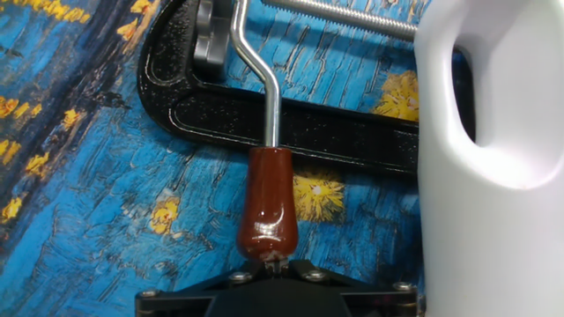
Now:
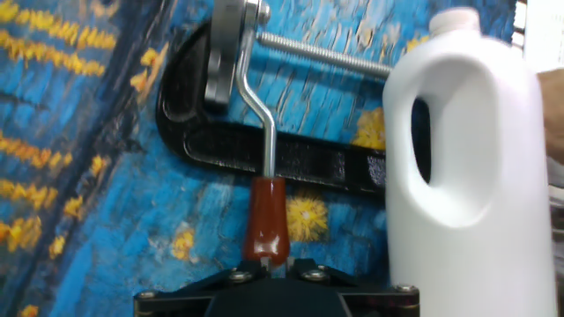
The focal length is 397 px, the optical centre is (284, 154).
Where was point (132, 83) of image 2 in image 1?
[119, 32]
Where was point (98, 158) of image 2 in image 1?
[72, 110]
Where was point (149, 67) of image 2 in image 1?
[140, 15]
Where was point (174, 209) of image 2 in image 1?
[156, 173]
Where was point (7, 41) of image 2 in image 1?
out of view
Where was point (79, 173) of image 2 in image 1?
[48, 127]
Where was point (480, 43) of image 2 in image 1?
out of view
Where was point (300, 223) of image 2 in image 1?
[310, 199]
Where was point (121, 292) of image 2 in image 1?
[83, 269]
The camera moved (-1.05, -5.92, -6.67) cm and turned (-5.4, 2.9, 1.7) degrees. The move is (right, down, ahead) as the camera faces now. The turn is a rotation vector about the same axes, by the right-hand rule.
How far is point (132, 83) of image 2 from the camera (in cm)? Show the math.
Match in image 1: (119, 32)
Lens distortion: small
With the camera's turn undone = (119, 32) rotated by (5.4, -2.9, -1.7) degrees = (84, -8)
Shift in y = -8 − 83 = -91 px
Pixels from centre = -8 − 154 = -162 px
Depth = (focal length × move down − pixels from centre × move ahead) ÷ shift = (397 × (-5.92) − (-162) × (-6.67)) ÷ (-91) = (-2350.24 − 1080.54) ÷ (-91) = -3430.78 ÷ (-91) = 37.7 cm
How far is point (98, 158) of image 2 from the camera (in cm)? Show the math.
Match in image 1: (72, 110)
Lens distortion: small
With the camera's turn undone = (72, 110) rotated by (5.4, -2.9, -1.7) degrees = (40, 77)
Shift in y = 77 − 158 = -81 px
Pixels from centre = 77 − 154 = -77 px
Depth = (focal length × move down − pixels from centre × move ahead) ÷ shift = (397 × (-5.92) − (-77) × (-6.67)) ÷ (-81) = (-2350.24 − 513.59) ÷ (-81) = -2863.83 ÷ (-81) = 35.4 cm
